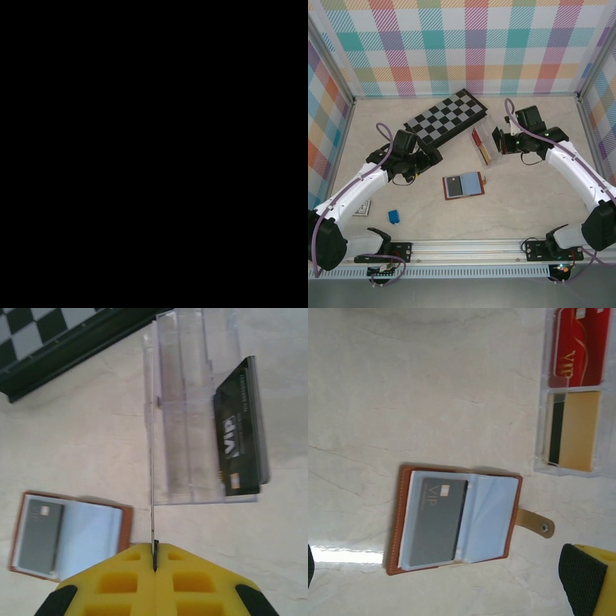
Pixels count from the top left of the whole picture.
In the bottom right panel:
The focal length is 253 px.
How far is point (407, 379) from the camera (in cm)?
21.5
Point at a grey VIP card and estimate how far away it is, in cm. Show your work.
Position in the image: (436, 522)
Edges: (431, 563), (445, 479)
Span in pixels = sqrt((445 - 431)**2 + (563 - 479)**2) = 85 px
True span ~ 8.6 cm
Depth = focal length * true span / span in pixels = 253 * 8.6 / 85 = 25.6 cm
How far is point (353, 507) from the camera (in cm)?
21.2
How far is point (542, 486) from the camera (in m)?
0.332
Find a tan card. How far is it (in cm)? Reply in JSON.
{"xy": [575, 431], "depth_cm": 28.5}
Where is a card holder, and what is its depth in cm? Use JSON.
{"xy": [453, 523], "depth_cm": 25.5}
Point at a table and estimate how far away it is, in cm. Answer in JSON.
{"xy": [361, 404], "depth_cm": 20.0}
